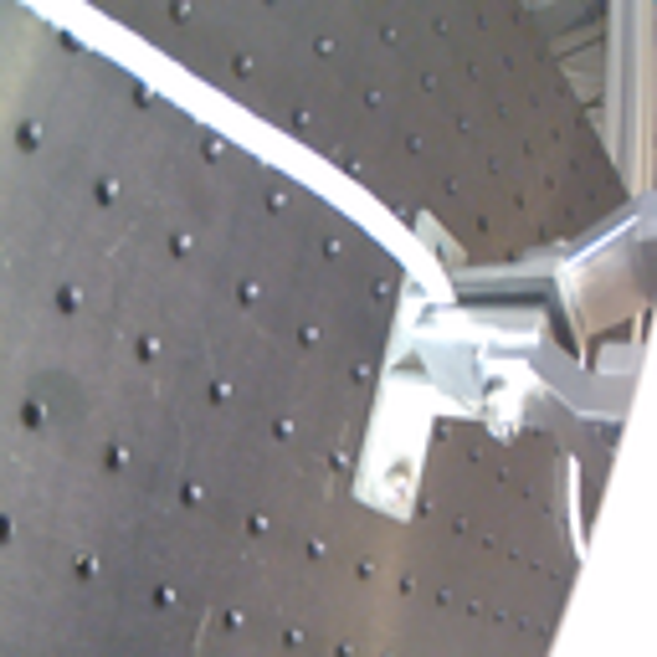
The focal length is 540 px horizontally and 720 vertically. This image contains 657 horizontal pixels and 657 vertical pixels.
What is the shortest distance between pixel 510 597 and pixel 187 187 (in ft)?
0.696

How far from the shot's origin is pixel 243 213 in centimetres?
16.3

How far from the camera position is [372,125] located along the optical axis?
19.5cm

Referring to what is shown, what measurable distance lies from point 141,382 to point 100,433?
0.016m

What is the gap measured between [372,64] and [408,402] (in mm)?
97

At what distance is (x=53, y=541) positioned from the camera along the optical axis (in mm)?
127

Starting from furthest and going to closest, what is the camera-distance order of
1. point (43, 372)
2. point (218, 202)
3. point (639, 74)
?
point (639, 74)
point (218, 202)
point (43, 372)

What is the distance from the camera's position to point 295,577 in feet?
0.564

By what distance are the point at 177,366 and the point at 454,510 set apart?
13.1cm

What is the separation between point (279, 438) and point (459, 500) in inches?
3.71

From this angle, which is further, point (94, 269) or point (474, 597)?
point (474, 597)

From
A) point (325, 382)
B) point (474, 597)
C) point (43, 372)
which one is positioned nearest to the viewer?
point (43, 372)

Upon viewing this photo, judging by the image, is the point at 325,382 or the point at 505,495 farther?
the point at 505,495

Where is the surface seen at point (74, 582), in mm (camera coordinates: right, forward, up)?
(-67, 130, -52)

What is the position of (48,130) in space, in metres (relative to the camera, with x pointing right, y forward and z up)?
(-0.073, 0.127, 0.039)

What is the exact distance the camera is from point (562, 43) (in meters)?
0.744

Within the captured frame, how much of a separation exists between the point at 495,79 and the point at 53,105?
20.0cm

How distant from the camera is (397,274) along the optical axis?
0.201 meters

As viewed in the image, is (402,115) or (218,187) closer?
(218,187)

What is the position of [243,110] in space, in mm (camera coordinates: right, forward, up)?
(-25, 163, 51)

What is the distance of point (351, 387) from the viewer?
0.187 m

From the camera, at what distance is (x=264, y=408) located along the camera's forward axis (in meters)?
0.166

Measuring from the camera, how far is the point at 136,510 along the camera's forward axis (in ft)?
0.462
